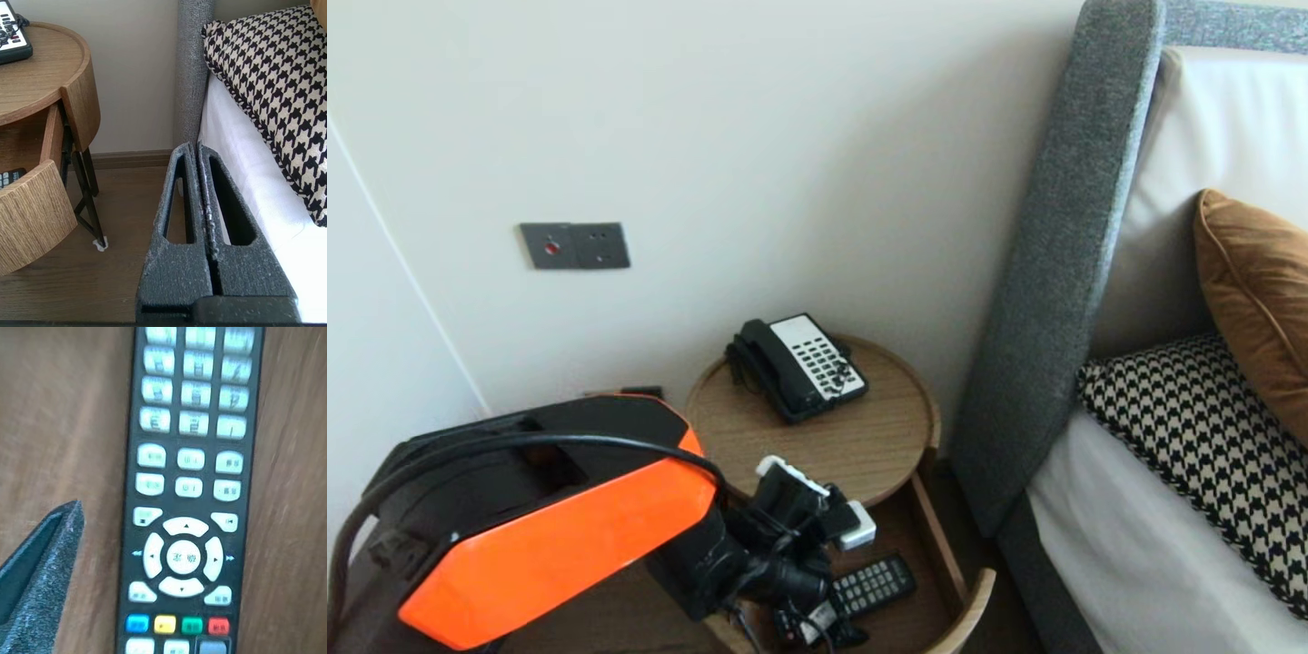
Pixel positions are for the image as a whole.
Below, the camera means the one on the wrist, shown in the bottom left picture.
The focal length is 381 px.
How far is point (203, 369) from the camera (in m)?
0.143
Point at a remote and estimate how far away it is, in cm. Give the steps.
Position in the image: (185, 548)
Opposite edges: (123, 516), (245, 524)
Apparent size = √((245 − 123)² + (524 − 516)²) = 122 px
True size ≈ 4.7 cm
Depth = focal length × true size / apparent size = 381 × 4.7 / 122 = 14.7 cm
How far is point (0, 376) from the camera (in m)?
0.154
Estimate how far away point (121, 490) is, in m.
0.160
